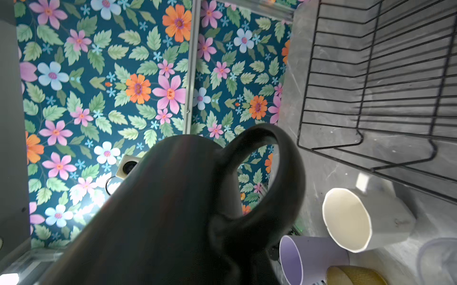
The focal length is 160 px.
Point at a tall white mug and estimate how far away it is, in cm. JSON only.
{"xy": [372, 226], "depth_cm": 20.7}
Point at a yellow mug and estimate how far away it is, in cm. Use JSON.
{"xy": [341, 275], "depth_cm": 27.6}
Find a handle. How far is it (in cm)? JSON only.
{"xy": [254, 232], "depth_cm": 5.6}
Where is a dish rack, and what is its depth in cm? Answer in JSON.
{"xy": [380, 113], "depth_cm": 31.0}
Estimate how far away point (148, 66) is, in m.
0.626
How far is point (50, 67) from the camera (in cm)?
55.5
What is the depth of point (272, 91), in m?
0.762
